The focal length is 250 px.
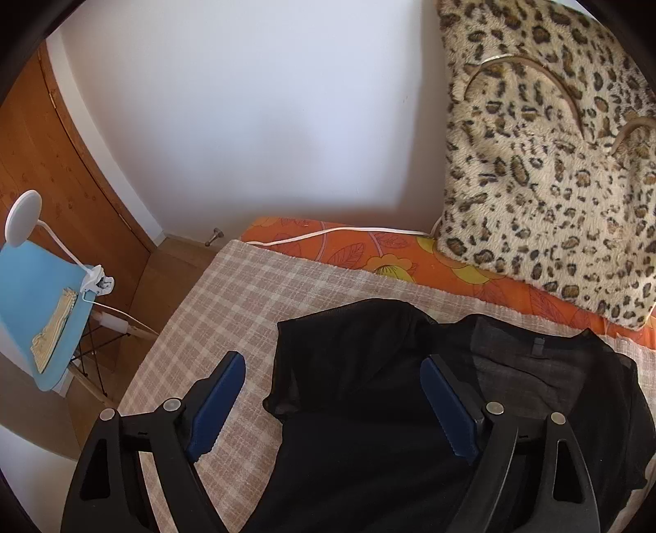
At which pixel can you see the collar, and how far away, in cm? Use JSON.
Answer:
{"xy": [538, 335], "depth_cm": 19.3}

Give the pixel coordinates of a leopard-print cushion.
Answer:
(545, 164)

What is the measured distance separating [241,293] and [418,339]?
247mm

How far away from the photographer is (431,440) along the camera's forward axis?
0.555 ft

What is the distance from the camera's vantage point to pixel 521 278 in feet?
0.77

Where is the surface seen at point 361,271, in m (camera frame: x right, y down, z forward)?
(0.038, -0.017, 0.312)

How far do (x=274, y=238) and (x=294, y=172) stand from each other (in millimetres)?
159

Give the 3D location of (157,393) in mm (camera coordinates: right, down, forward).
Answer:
(-248, 156, 276)

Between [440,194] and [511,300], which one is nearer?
[511,300]

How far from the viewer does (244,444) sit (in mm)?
214

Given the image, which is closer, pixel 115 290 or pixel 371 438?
pixel 371 438

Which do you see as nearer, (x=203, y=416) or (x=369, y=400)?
(x=203, y=416)

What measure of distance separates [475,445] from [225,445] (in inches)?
10.10

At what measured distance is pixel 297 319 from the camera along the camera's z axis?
0.952ft

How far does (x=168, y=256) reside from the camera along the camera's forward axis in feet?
3.86

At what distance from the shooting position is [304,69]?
275 mm

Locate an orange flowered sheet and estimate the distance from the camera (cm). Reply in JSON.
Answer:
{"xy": [369, 250], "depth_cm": 33.9}

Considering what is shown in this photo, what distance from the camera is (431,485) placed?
0.477 ft

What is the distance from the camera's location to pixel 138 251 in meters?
1.16

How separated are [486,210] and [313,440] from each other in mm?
293
